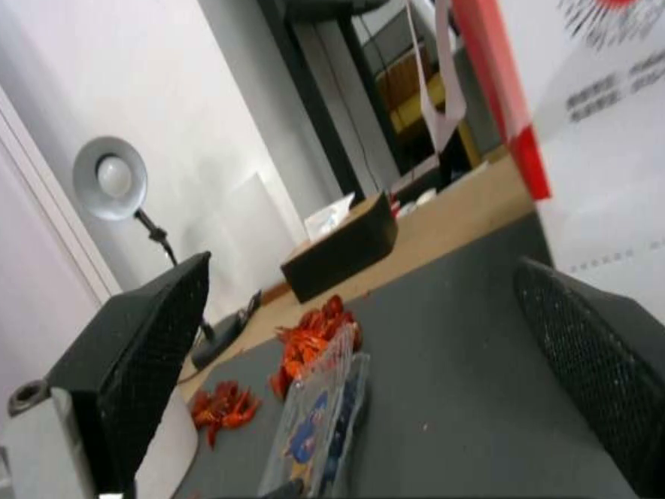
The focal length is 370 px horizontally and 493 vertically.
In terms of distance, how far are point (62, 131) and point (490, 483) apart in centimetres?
130.7

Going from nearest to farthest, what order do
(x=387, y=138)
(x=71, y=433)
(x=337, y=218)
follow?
(x=71, y=433)
(x=337, y=218)
(x=387, y=138)

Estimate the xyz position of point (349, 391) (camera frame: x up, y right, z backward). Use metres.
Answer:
(-0.116, 0.018, -0.394)

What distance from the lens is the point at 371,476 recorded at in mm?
321

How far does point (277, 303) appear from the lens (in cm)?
90.0

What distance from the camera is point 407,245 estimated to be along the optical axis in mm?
673

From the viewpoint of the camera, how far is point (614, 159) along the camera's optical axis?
171 millimetres

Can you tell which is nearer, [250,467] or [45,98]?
[250,467]

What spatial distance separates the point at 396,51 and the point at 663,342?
2.366 meters

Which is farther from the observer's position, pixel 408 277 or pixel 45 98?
pixel 45 98

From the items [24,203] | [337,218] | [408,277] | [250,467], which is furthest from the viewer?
[24,203]

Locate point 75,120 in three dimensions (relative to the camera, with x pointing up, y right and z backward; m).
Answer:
(0.286, -0.758, -1.057)

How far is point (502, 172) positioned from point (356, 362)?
1.330 feet

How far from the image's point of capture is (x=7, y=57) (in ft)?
3.488

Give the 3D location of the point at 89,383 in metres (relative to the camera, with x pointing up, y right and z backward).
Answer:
(-0.019, -0.046, -0.067)

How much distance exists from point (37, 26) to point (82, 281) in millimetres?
550

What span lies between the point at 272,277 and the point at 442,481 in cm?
73.3

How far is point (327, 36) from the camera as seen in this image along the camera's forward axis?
1.277 m

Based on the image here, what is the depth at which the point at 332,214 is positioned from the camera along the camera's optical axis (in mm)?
750

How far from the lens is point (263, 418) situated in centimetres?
51.2

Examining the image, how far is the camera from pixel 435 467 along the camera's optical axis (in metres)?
0.290

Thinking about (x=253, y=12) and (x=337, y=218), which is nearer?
(x=337, y=218)

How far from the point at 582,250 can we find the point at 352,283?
522 mm
